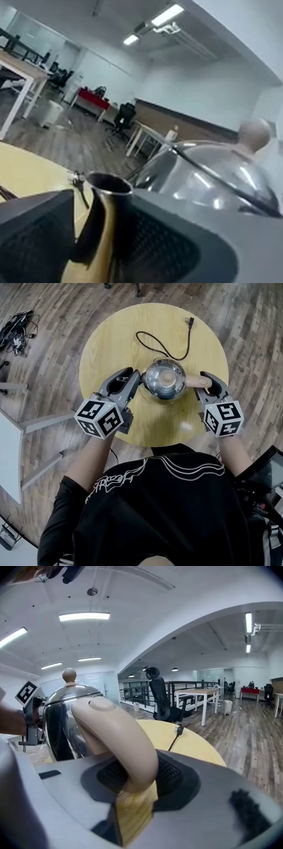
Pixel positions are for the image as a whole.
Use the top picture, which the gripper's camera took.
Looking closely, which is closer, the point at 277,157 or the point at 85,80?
the point at 277,157

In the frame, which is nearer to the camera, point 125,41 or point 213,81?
point 213,81

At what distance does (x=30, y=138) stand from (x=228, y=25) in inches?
103.47

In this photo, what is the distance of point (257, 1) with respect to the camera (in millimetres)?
2017

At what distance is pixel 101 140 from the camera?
4378 mm

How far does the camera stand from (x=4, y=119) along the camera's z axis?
7.299 feet

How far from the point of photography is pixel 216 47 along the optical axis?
409.1 centimetres

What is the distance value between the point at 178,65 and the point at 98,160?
362.3 cm

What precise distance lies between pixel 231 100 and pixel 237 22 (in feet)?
6.027

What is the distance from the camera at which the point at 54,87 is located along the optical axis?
482.2 cm

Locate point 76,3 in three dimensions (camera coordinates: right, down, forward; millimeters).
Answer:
(-1584, -3523, 4225)

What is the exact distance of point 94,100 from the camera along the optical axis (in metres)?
5.200

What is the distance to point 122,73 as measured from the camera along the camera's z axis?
526.7 cm

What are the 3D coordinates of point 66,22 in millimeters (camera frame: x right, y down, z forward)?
(-1838, -3009, 4313)

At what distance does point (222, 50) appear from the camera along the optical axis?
4.076 m

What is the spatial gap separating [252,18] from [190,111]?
2556 millimetres

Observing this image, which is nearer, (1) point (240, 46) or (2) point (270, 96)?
(1) point (240, 46)
